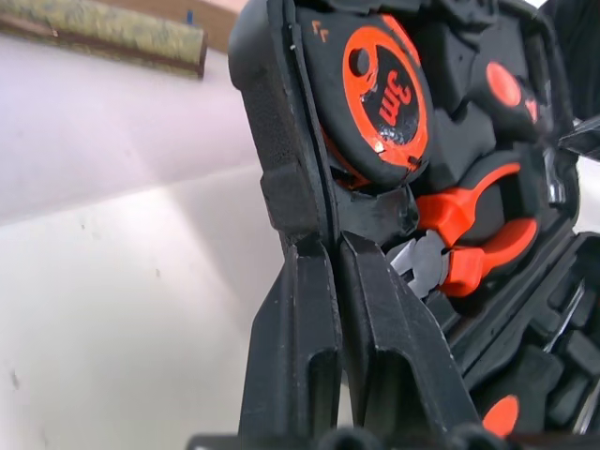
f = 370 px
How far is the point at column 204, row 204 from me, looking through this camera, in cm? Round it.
20
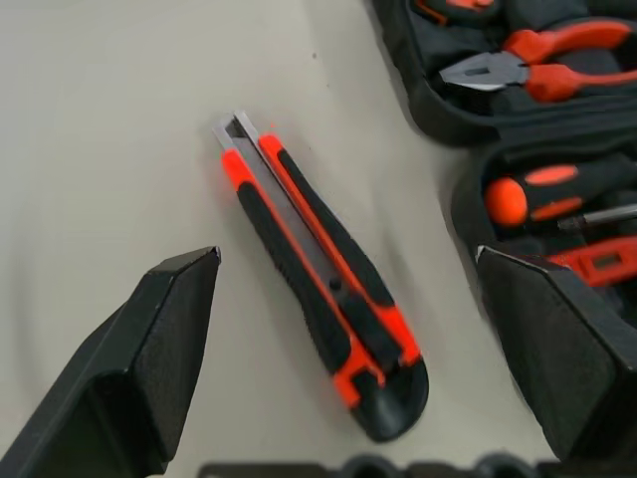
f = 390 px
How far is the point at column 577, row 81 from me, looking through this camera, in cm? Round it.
20
